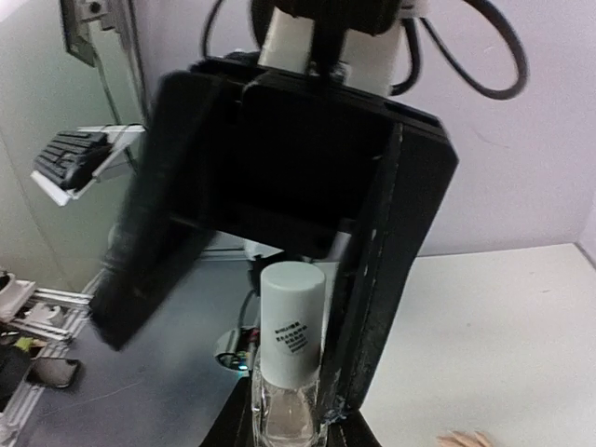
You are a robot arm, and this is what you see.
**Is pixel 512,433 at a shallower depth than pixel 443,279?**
Yes.

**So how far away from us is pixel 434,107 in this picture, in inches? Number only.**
21.5

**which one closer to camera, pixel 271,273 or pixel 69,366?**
pixel 271,273

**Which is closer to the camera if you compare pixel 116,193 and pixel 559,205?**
pixel 559,205

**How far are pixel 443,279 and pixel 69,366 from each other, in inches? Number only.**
31.5

